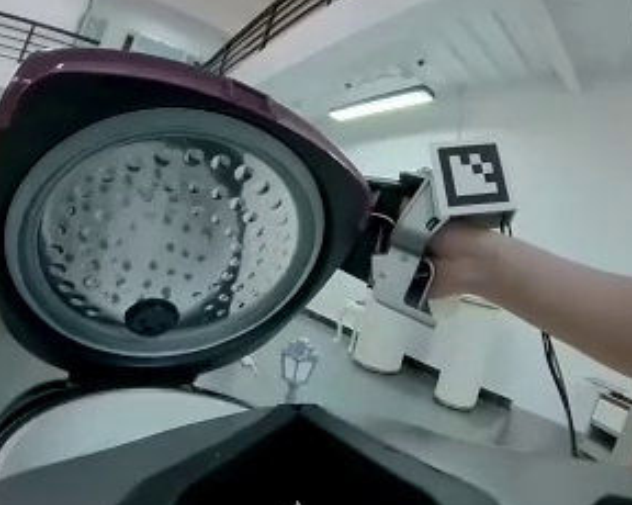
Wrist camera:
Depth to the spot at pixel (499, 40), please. About 2.054 m
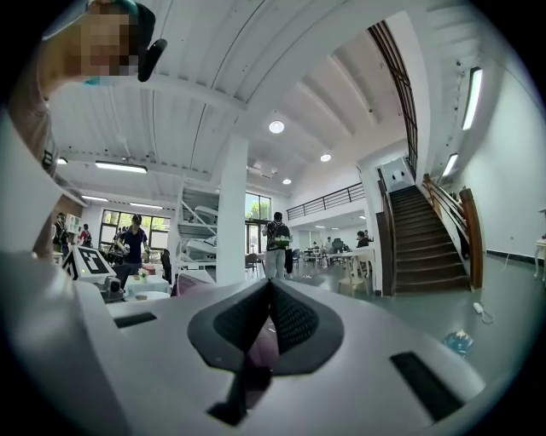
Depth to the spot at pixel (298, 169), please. About 8.146 m
